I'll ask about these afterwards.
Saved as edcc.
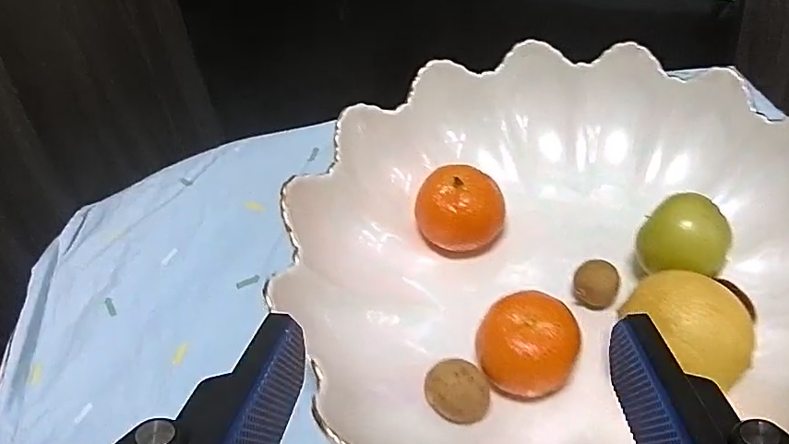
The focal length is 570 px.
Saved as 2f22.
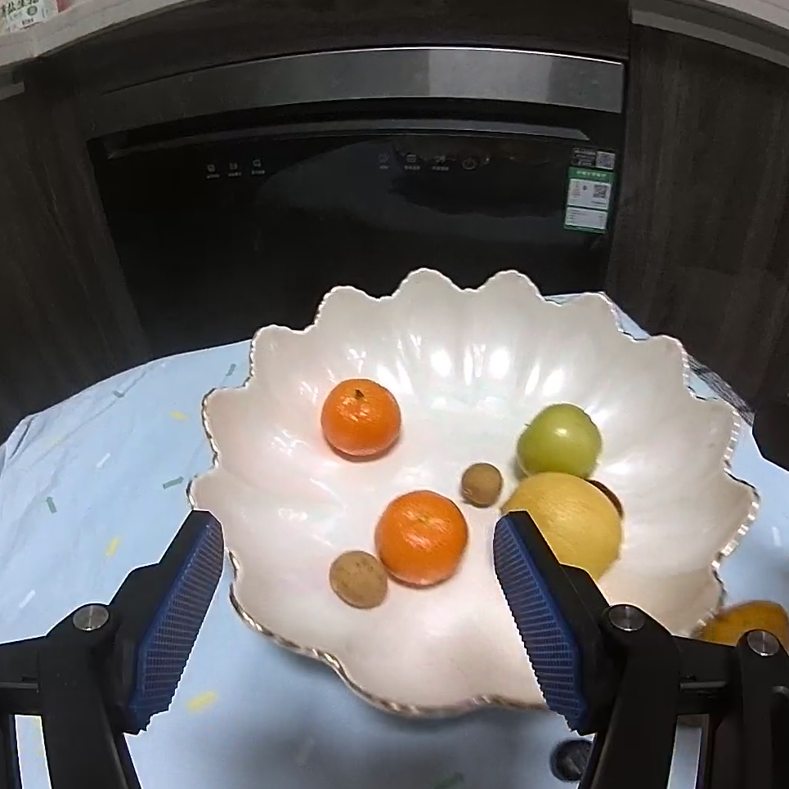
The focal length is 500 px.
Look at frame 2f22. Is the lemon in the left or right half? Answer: Right
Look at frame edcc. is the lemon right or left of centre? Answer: Right
